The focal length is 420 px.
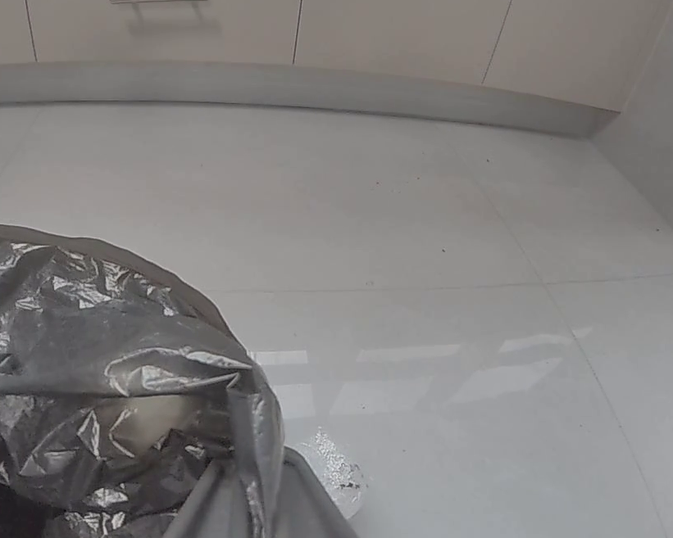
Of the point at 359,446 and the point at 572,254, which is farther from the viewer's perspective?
the point at 572,254

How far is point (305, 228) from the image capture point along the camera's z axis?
57.2 cm

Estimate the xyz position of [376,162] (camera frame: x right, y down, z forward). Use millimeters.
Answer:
(73, -182, 725)

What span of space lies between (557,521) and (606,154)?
0.911m

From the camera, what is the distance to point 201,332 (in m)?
0.092

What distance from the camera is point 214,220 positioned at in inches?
21.44

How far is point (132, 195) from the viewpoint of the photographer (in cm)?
54.5

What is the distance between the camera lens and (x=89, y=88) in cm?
66.3

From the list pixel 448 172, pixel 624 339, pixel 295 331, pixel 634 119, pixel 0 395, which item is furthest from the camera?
pixel 634 119

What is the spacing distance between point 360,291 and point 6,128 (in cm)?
68.0

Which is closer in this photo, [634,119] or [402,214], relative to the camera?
[402,214]

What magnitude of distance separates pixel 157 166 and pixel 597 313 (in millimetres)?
690

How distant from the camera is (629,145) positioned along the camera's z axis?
0.904 m

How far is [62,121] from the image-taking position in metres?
0.630

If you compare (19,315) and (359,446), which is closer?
(19,315)

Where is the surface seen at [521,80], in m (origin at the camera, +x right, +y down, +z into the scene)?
(0.387, -0.368, 0.795)

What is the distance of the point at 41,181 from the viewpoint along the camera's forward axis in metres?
0.522

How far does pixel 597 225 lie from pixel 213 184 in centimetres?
68.8

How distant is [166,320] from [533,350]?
20.22 inches

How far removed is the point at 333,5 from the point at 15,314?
690 millimetres

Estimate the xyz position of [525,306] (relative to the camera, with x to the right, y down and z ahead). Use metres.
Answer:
(0.253, 0.052, 0.560)

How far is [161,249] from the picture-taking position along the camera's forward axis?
1.612 ft

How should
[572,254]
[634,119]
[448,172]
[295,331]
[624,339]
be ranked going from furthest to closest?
[634,119] > [448,172] > [572,254] > [624,339] > [295,331]
